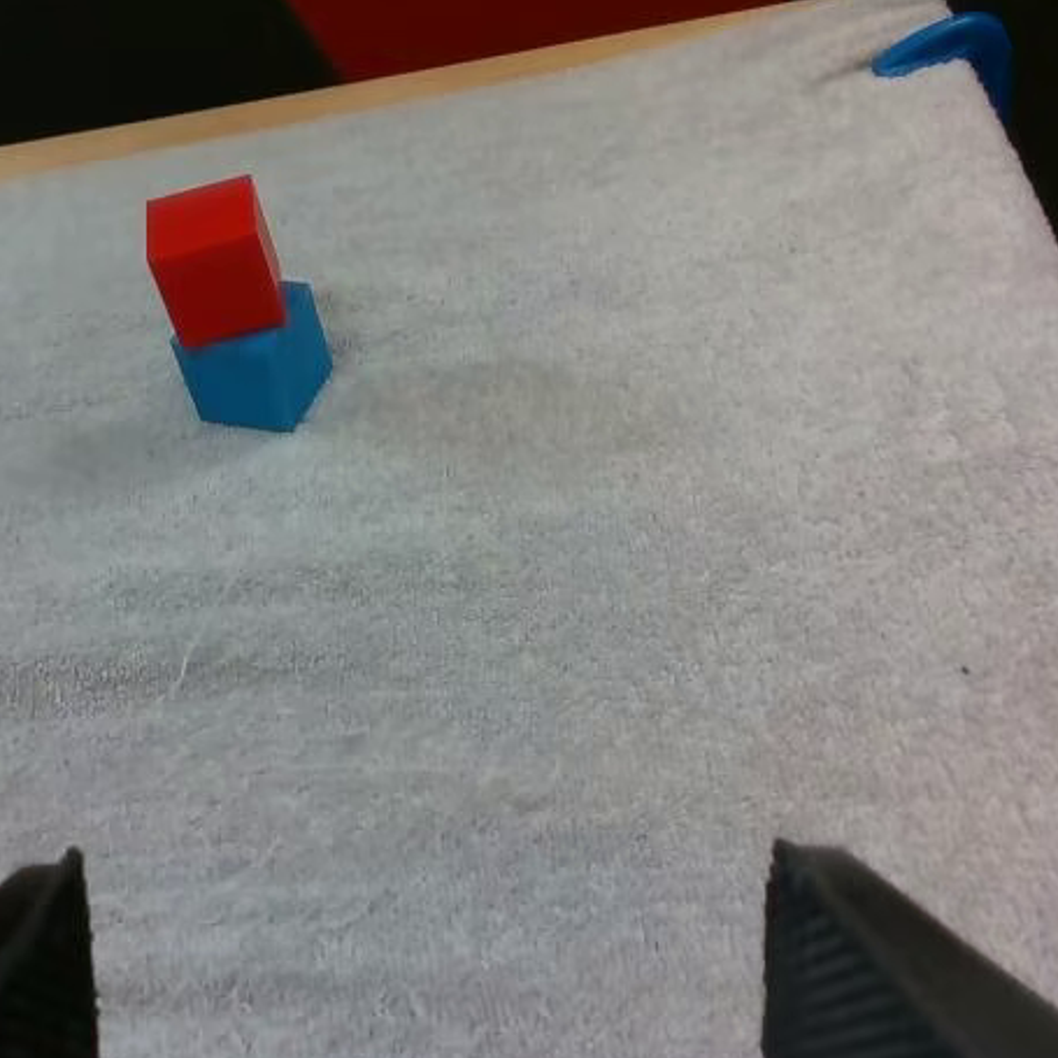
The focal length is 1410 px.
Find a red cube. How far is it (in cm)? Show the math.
Pixel: (210, 254)
Edges: (191, 188), (234, 336)
Size in the image = sqrt((234 - 191)^2 + (336 - 188)^2) = 154 px
Real size: about 5.4 cm
Distance = focal length * real size / size in the image = 1410 * 5.4 / 154 = 49.4 cm
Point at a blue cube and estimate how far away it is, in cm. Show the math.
Pixel: (256, 380)
Edges: (190, 395), (324, 341)
Size in the image = sqrt((324 - 190)^2 + (395 - 341)^2) = 144 px
Real size: about 5.4 cm
Distance = focal length * real size / size in the image = 1410 * 5.4 / 144 = 52.9 cm
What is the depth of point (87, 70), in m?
1.000
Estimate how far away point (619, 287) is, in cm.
53.8
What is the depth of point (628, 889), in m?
0.360
